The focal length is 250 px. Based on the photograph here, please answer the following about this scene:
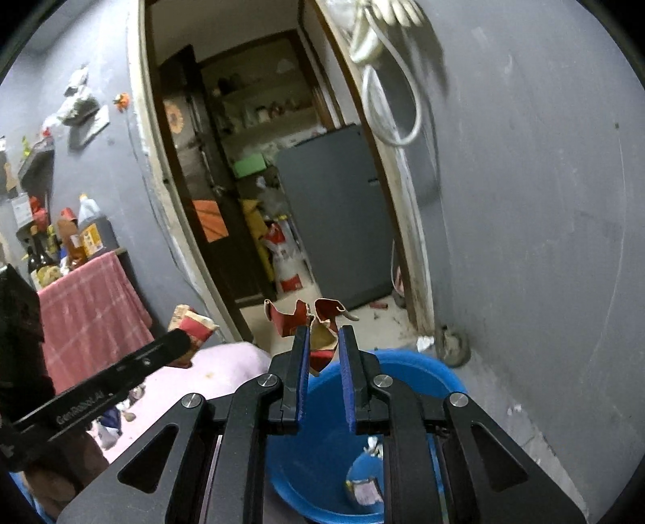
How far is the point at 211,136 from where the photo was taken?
1.308 metres

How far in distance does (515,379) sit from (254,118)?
220.8 centimetres

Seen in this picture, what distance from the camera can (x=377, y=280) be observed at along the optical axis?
1.215m

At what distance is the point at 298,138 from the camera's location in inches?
69.62

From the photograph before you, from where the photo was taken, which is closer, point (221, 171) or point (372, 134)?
point (372, 134)

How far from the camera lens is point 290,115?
168.2 centimetres

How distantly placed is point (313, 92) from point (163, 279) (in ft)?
5.597

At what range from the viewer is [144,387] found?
302mm

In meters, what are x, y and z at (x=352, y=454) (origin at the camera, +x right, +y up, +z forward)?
(0.068, -0.384, 0.405)

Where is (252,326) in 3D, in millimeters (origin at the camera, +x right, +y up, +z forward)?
(-409, -352, 1449)

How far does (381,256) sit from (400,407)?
114.4 cm

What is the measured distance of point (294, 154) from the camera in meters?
0.973

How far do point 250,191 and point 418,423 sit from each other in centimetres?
175.9

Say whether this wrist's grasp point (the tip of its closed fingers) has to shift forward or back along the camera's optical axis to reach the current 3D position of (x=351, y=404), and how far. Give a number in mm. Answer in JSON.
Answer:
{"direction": "back", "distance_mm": 58}

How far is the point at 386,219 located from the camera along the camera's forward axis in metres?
1.116

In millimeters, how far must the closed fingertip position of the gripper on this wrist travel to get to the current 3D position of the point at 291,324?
19

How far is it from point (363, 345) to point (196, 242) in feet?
2.512

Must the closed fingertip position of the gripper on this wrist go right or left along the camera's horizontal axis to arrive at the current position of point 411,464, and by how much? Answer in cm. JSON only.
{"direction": "right", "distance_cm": 2.1}

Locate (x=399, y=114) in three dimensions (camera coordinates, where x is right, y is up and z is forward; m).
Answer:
(0.236, 0.457, 0.605)

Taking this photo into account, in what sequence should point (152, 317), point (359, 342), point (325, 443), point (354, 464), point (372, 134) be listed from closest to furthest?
point (325, 443)
point (354, 464)
point (372, 134)
point (152, 317)
point (359, 342)

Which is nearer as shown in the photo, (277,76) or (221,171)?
(221,171)

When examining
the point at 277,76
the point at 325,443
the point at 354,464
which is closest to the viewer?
the point at 325,443

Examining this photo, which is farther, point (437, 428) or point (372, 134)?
point (372, 134)

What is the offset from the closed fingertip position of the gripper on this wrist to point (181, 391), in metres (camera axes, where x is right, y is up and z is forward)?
(-0.193, -0.133, 0.145)

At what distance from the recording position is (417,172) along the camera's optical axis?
0.679m

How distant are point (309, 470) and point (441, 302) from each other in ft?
2.453

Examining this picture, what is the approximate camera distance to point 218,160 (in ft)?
4.501
